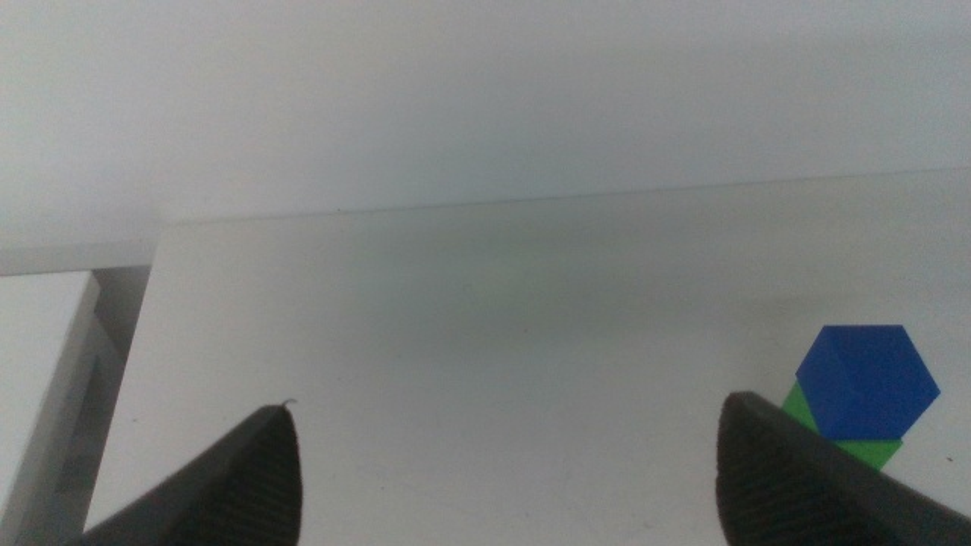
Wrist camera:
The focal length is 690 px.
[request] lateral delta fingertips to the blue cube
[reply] 21.2 cm right.
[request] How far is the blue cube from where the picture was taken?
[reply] 39.2 cm.
